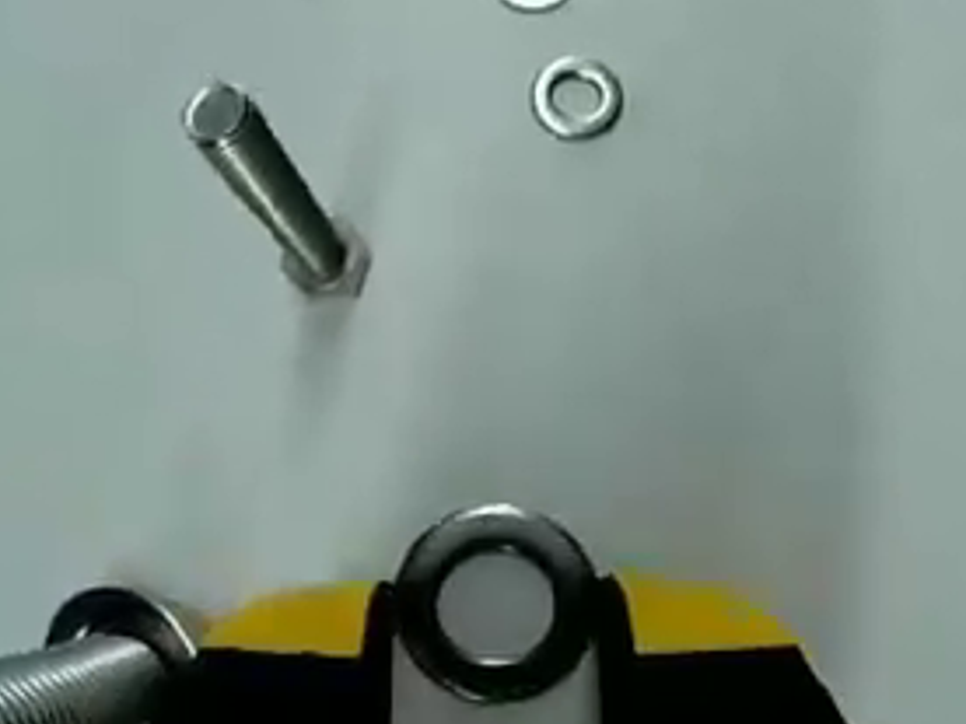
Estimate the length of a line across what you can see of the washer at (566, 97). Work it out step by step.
True size ≈ 1.9 cm
Endpoints: (533, 97), (621, 97)
Size in pixels = 621 - 533 = 88 px
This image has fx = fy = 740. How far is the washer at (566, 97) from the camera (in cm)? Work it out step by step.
Depth = focal length · true size / size in pixels = 740 · 1.9 / 88 = 16.0 cm
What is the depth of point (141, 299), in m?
0.147
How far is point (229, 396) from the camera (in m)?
0.140
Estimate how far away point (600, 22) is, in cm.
16.4
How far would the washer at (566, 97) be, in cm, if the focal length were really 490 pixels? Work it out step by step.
Depth = focal length · true size / size in pixels = 490 · 1.9 / 88 = 10.6 cm
